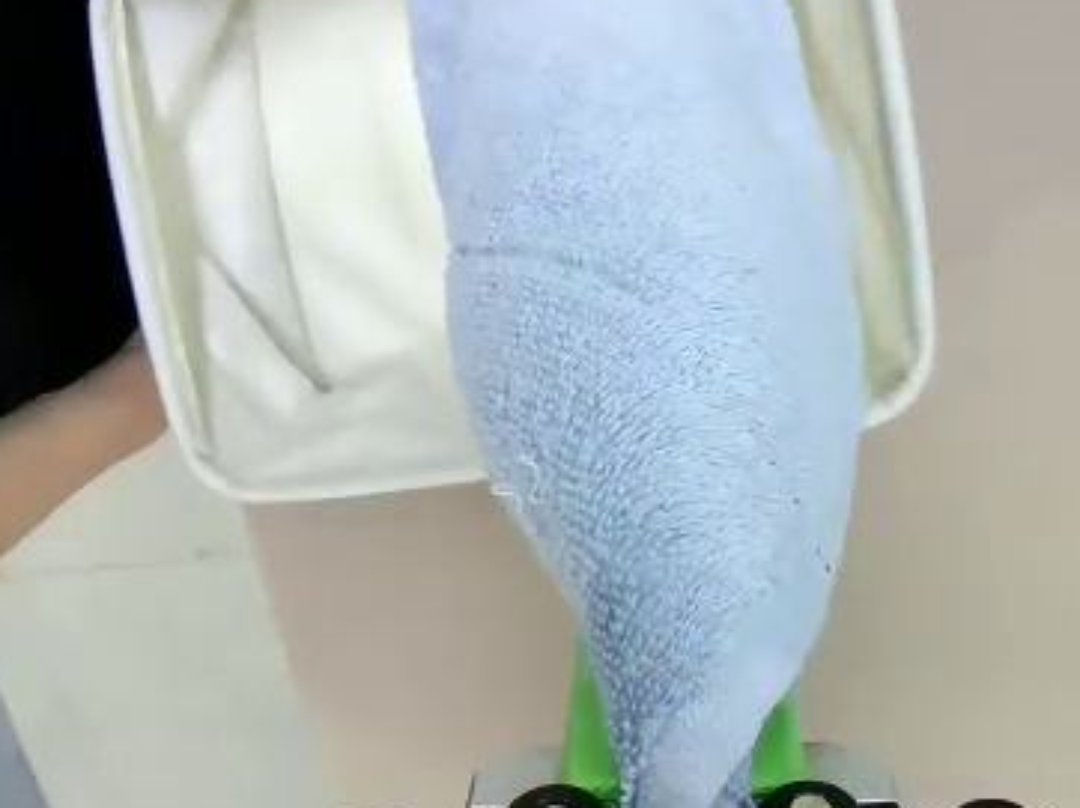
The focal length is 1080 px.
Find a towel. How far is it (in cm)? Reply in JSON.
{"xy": [651, 380], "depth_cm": 13.8}
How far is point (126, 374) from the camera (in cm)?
53.2
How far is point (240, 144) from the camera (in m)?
0.456
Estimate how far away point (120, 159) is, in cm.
36.7
